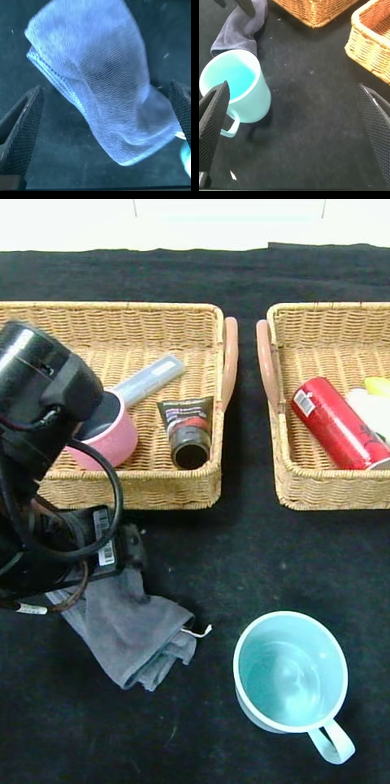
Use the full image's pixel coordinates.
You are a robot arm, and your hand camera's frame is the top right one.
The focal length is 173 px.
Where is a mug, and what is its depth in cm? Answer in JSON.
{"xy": [235, 87], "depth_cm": 27.3}
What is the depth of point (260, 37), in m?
0.367
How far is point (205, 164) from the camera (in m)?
0.085
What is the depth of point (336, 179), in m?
0.221
